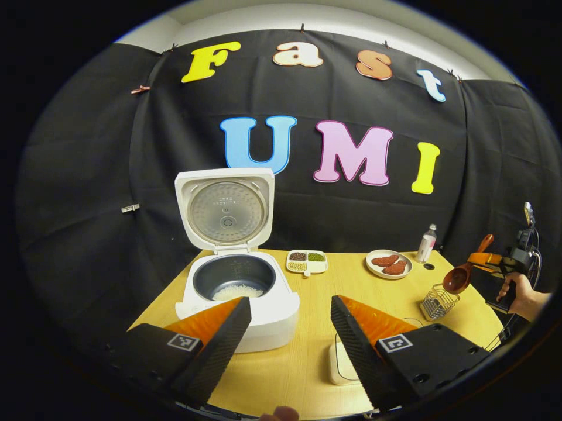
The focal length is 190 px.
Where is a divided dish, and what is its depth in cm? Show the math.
Position in the image: (307, 261)
Opposite edges: (286, 262), (328, 264)
Size in the image = sqrt((328 - 286)^2 + (264 - 262)^2) = 42 px
True size ≈ 16.3 cm
Distance = focal length * true size / size in the image = 190 * 16.3 / 42 = 73.7 cm
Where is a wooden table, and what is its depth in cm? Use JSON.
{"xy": [317, 298], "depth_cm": 50.4}
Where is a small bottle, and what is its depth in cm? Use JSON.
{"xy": [427, 243], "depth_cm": 61.7}
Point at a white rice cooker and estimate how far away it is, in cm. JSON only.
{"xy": [268, 318], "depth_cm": 25.5}
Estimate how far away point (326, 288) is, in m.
0.552
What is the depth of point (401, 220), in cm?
80.6
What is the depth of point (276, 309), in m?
0.274
